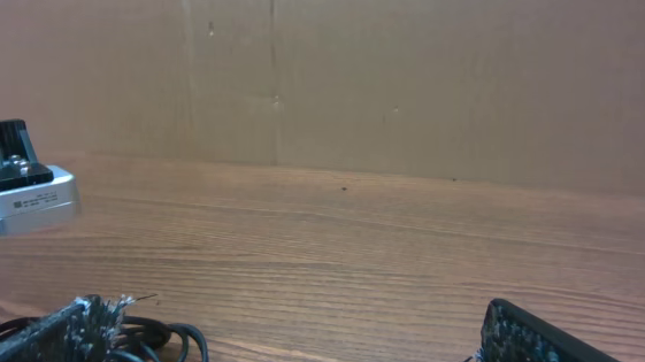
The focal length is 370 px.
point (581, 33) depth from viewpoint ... 51 centimeters
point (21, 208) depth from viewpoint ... 18 centimeters
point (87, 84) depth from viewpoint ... 64 centimeters
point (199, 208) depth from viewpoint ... 51 centimeters
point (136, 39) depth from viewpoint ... 59 centimeters
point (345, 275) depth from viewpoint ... 40 centimeters
